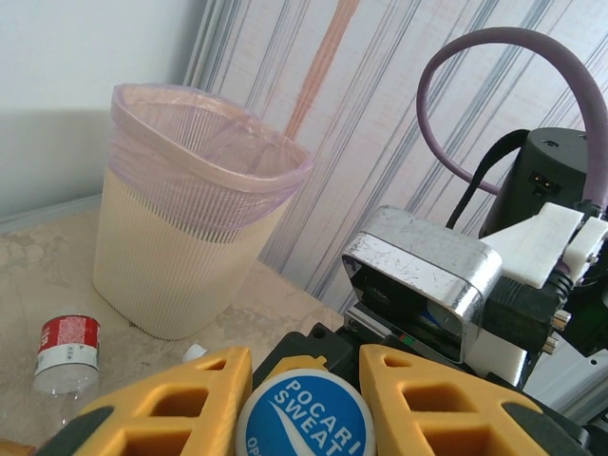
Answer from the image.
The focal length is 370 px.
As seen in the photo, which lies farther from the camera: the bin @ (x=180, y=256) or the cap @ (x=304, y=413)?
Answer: the bin
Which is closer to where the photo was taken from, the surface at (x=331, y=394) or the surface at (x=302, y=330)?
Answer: the surface at (x=331, y=394)
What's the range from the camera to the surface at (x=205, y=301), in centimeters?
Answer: approximately 53.4 cm
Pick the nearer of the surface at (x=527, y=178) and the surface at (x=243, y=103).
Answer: the surface at (x=527, y=178)
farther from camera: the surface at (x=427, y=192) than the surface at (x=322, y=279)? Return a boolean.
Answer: false
